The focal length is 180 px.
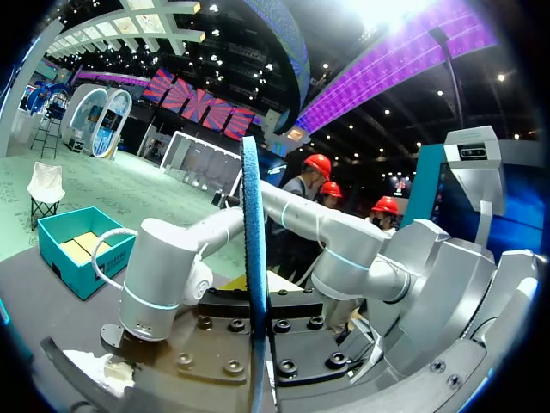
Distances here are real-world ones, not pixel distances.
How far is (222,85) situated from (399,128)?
280.72 inches

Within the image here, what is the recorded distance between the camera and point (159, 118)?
20.713 feet

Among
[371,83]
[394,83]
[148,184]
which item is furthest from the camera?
[148,184]

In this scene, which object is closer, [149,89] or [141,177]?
[141,177]

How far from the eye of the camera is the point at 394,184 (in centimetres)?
644.2

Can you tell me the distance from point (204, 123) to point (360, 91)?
19.402ft

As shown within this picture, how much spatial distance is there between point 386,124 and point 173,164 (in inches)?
331.86

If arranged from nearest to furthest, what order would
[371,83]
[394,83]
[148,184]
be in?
[394,83] < [371,83] < [148,184]

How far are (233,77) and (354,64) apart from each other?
4494mm

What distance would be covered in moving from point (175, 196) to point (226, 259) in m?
3.04

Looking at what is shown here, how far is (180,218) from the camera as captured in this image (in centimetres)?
365.3

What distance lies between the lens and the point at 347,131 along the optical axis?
20.895 feet

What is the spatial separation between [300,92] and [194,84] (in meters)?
4.89

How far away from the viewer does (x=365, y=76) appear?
331.6cm

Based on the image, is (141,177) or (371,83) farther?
(141,177)

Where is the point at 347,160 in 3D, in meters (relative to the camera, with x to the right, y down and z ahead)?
(3.338, -1.925, 7.051)

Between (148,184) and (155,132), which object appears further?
(155,132)

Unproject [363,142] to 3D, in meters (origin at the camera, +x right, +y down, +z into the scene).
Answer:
(3.929, -2.646, 6.541)

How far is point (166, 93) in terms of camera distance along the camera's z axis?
5.86 m

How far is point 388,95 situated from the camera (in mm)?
3829

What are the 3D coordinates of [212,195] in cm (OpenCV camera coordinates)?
(-222.1, -40.3, 697.6)

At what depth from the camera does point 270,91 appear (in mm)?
5870

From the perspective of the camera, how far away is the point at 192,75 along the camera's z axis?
5.75 m
